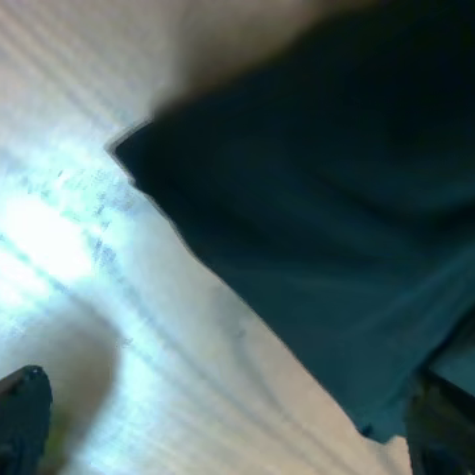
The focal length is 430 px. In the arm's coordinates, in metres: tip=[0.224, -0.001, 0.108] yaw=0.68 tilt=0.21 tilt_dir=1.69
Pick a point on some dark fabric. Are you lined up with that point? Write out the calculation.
Dark fabric: at (354, 178)
Going straight down, the gripper lands at: (192, 241)
Gap right in the image: about 0.077 m
Gap up in the image: about 0.030 m
Image right, in the arm's axes = (cos(yaw), sin(yaw)) = (cos(0.68), sin(0.68)) = (0.778, 0.629)
Image up, in the arm's axes = (-sin(yaw), cos(yaw)) = (-0.629, 0.778)
Move = gap right * image right + gap up * image up = 0.077 * (0.778, 0.629) + 0.030 * (-0.629, 0.778) = (0.041, 0.072) m
Target = tip + move = (0.224, -0.001) + (0.041, 0.072) = (0.265, 0.071) m
Length of the move = sqrt(0.041^2 + 0.072^2) = 0.083 m
Lined up (within 0.02 m)? 0.083 >= 0.02, so no
